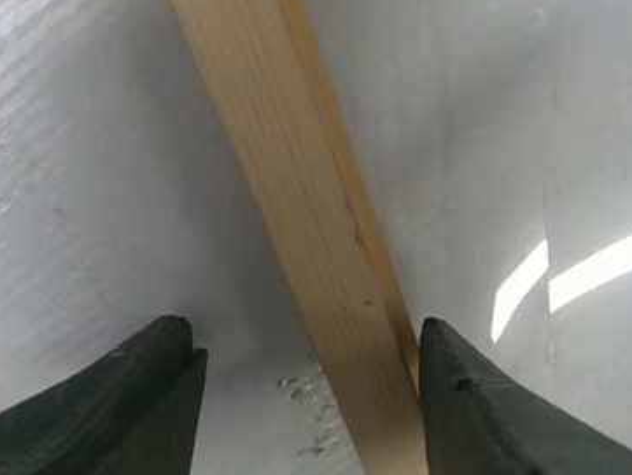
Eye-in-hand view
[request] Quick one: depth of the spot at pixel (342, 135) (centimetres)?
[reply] 13.5 cm
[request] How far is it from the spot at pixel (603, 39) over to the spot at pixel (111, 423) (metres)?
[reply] 0.110 m
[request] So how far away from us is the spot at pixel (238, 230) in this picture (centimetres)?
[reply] 14.4 cm
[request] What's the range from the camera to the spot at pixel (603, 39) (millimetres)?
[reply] 141 mm
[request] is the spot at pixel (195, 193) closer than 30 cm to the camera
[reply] Yes
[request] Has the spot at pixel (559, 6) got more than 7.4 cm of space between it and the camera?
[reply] Yes
